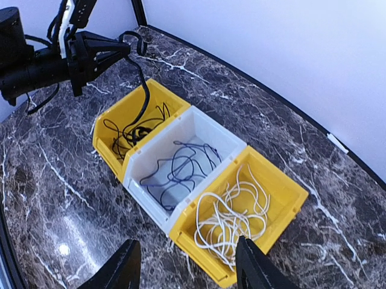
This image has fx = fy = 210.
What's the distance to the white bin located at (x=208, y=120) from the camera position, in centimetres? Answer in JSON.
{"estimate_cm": 34}

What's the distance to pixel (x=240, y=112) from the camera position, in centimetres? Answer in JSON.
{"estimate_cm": 44}

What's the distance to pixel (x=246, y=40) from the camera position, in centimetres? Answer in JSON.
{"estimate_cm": 45}

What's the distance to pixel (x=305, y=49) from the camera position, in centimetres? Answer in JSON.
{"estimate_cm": 34}

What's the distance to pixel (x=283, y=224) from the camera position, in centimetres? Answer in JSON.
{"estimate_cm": 24}

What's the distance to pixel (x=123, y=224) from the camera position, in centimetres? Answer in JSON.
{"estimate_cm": 34}

